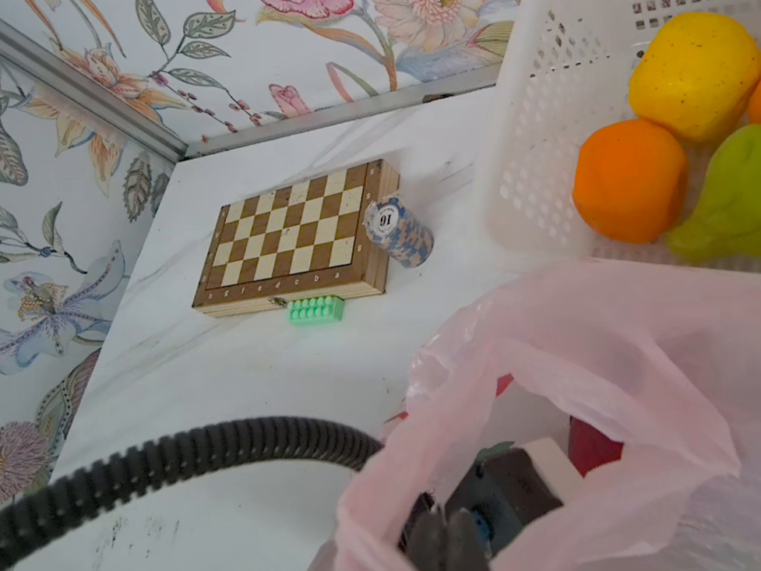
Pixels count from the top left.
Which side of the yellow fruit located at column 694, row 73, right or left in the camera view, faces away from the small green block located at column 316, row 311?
right
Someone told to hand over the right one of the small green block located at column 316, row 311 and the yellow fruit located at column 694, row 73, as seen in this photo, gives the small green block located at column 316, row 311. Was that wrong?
yes
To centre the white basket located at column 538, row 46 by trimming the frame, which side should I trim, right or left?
left
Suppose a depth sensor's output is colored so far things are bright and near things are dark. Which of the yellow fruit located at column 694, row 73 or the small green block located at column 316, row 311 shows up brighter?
the small green block
